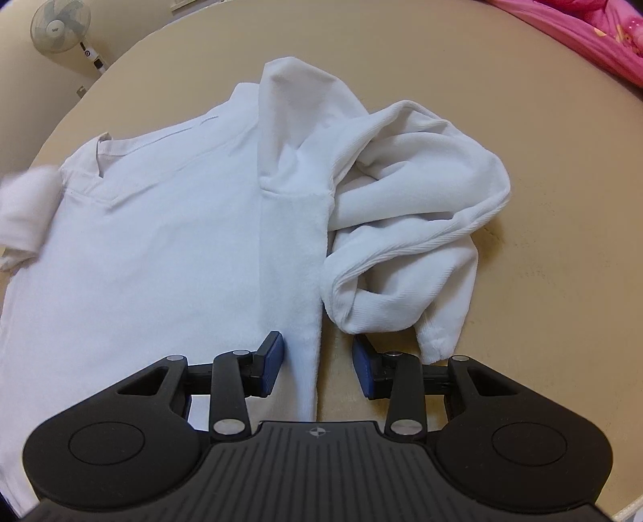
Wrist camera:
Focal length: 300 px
**Work out whether the point at 546,481 or the beige table at 542,281 is the more distant one.**
the beige table at 542,281

**What's the camera's distance to the point at 311,321? Roughly is fine.**
14 centimetres

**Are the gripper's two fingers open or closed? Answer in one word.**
Open

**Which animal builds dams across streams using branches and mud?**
The beaver

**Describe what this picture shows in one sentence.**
A black two-fingered gripper with blue-tinted tips is positioned over a white garment with a bunched-up sleeve on a beige surface, with pink fabric and a fan at the upper corners.

**The white shirt at 160,240 from the beige table at 542,281, distance? Roughly is fine.**
26 centimetres

**Between the beige counter at 542,261 and the white shirt at 160,240, which is at greater depth?**
the white shirt

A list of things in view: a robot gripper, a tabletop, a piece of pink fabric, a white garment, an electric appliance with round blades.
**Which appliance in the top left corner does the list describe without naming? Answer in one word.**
Fan

